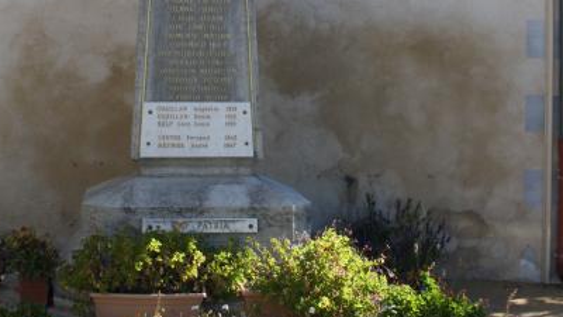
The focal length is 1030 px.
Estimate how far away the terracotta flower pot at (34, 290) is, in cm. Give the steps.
Endpoints: (18, 291), (50, 291)
Physical span ≈ 17.0 cm
Span in pixels = 50 - 18 = 32 px
Distance = focal length * physical span / span in pixels = 1030 * 17.0 / 32 = 547.2 cm
